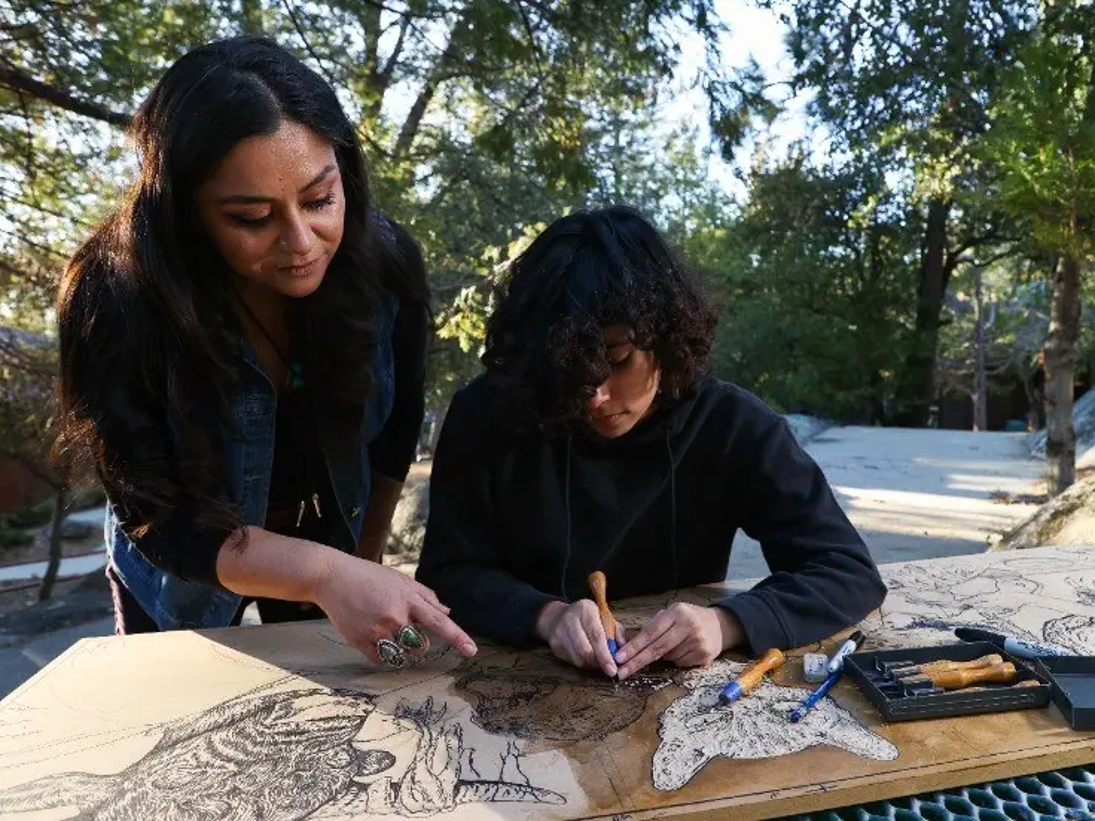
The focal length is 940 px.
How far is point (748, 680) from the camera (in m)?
1.323
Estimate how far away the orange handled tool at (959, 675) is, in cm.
126.9
